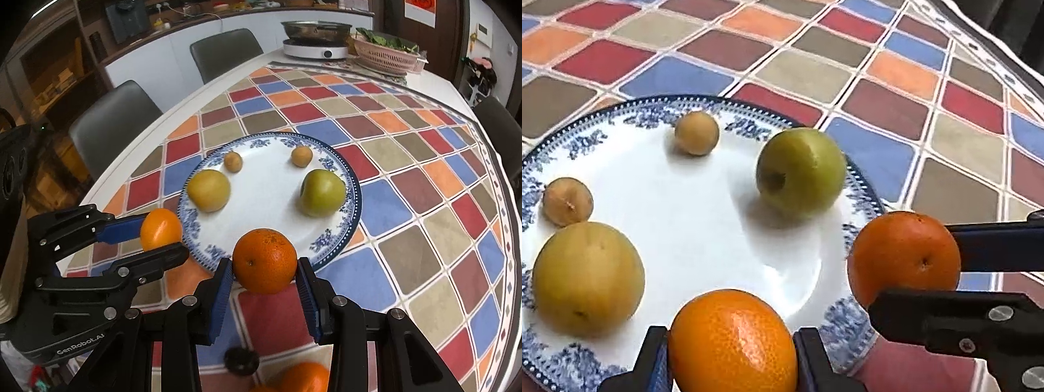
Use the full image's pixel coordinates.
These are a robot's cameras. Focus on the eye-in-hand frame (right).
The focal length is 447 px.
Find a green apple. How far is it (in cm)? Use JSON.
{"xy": [801, 172], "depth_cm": 22.2}
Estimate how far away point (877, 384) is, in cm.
19.3
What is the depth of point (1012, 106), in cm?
39.4
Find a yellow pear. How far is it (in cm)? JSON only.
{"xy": [587, 279], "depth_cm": 16.7}
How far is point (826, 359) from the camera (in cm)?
10.5
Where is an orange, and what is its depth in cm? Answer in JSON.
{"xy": [734, 358], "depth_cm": 10.2}
